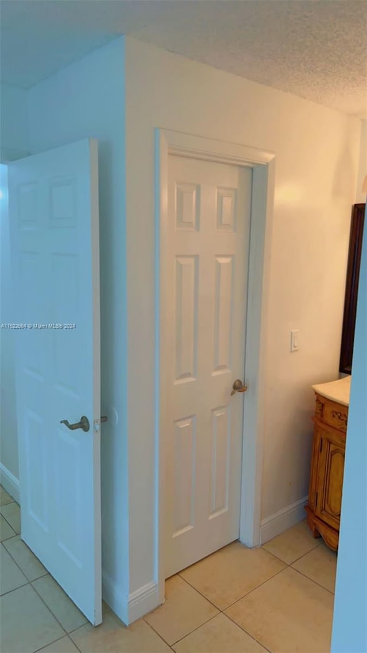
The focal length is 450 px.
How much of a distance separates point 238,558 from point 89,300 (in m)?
1.61

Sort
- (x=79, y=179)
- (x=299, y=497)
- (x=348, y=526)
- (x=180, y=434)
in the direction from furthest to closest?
(x=299, y=497), (x=180, y=434), (x=79, y=179), (x=348, y=526)

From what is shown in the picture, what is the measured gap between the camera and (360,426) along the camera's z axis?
2.92ft

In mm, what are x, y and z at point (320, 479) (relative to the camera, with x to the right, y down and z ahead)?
(754, 845, 2498)

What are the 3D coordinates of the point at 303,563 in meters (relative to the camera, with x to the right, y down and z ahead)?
(0.63, 1.23, 2.36)

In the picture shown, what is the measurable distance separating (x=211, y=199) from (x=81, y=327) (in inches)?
33.2

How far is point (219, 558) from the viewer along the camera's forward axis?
2.38 m

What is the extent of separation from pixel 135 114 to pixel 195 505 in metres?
1.79

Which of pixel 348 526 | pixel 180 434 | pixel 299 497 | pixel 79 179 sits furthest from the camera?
pixel 299 497

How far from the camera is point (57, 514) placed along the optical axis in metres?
2.11

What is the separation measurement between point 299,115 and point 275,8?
941 millimetres

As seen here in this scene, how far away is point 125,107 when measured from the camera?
1.63 meters

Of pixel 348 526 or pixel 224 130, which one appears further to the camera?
pixel 224 130

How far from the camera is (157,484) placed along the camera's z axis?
195cm

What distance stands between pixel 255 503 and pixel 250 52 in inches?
83.3

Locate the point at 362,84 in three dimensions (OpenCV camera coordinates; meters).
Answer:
(0.80, -1.07, 2.01)

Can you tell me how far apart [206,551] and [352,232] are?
1.98 meters

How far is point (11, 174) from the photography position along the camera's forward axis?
2180mm

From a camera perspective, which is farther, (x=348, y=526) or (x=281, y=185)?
(x=281, y=185)

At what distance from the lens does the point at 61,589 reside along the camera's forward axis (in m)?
2.13

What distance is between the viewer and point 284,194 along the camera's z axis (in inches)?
89.4

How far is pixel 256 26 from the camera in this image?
1.49 metres

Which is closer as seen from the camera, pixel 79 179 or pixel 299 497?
pixel 79 179
